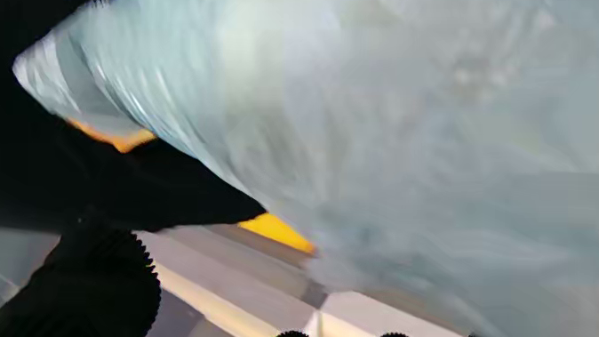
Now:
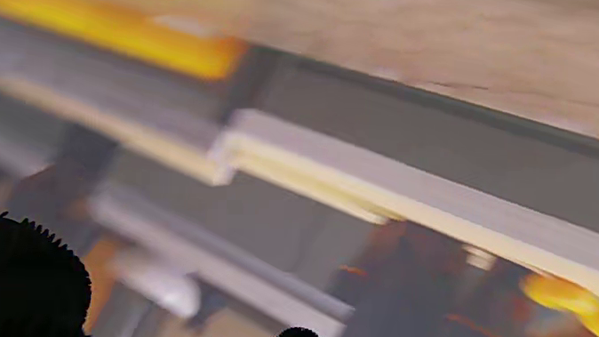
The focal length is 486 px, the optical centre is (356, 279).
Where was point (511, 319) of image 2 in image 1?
out of view
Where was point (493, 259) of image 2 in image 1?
out of view
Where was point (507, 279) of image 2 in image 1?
out of view
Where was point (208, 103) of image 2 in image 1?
[295, 276]
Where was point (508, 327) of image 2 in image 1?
out of view
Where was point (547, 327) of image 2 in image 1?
out of view
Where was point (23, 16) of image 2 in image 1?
hidden
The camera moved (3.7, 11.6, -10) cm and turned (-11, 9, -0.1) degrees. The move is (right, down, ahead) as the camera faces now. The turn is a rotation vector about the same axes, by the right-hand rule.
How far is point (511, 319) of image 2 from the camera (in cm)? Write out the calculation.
Same point in image 1: out of view, so can't triangulate
Estimated depth: about 42.6 cm
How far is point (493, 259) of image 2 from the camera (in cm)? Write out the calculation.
Same point in image 1: out of view, so can't triangulate
Estimated depth: about 44.3 cm
